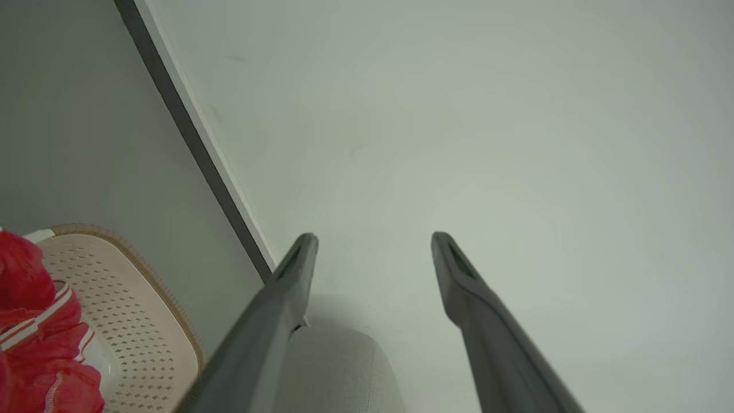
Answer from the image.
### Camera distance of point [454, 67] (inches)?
Roughly 18.8 inches from the viewpoint.

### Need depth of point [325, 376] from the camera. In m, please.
Point [325, 376] sits about 0.599 meters away.

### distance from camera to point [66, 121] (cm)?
That's 39.3 centimeters.

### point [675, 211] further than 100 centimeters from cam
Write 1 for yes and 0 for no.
0

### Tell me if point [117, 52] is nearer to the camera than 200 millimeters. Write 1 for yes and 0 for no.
0

